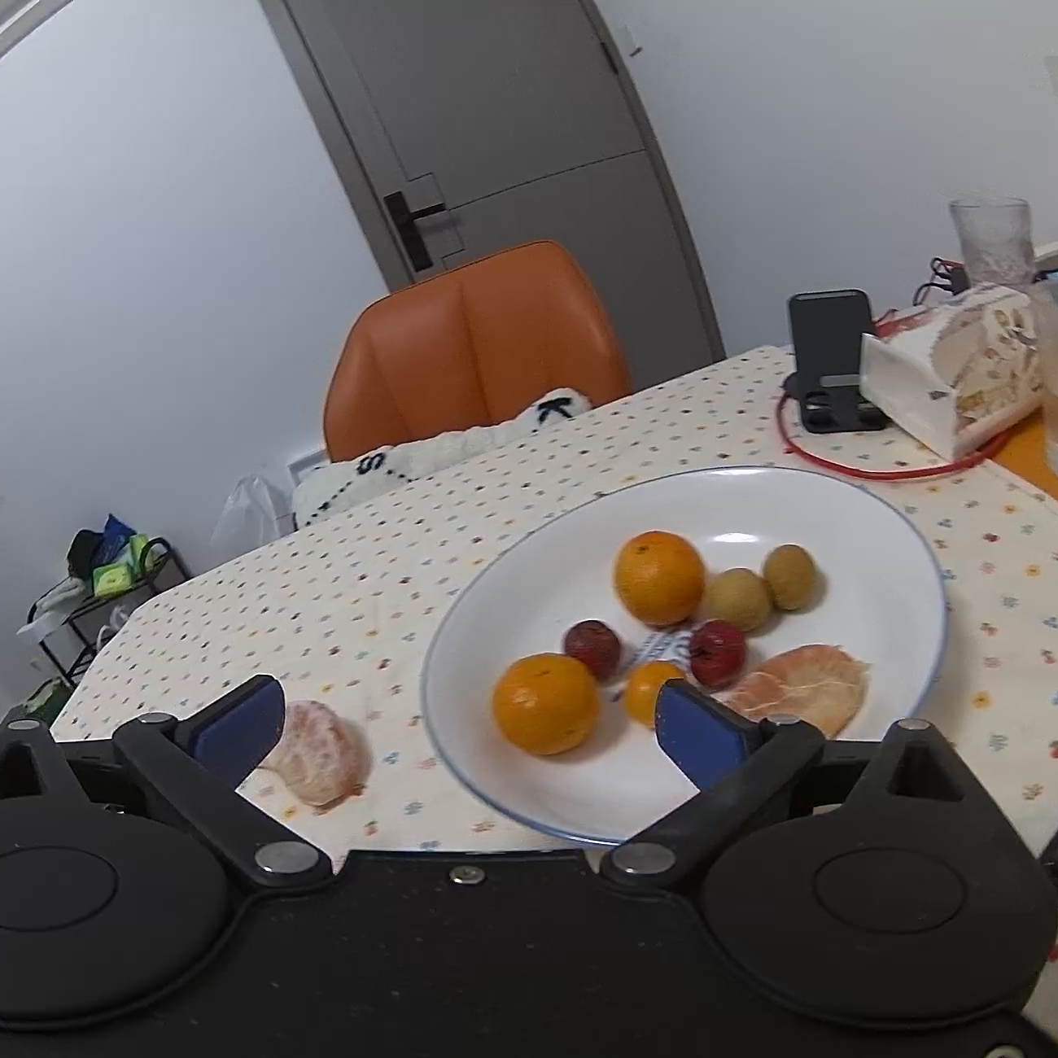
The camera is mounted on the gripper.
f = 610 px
**Question:** Reading the scene right to left like a line of text, which comes first, the small orange @ (546,696) or the peeled pomelo wedge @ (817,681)?
**Answer:** the peeled pomelo wedge

**Question:** Asked which side of the dark red fruit @ (718,648) the small orange @ (546,696) is on, which answer would be a lie, left or right?
**Answer:** right

**Question:** The white plate @ (880,608) would fall on which page of a book spread, right or left, if the image is printed as-is?
**Answer:** right

**Question:** The white plate @ (880,608) would fall on which page of a book spread, left or right, if the image is printed mirrored?
**Answer:** left

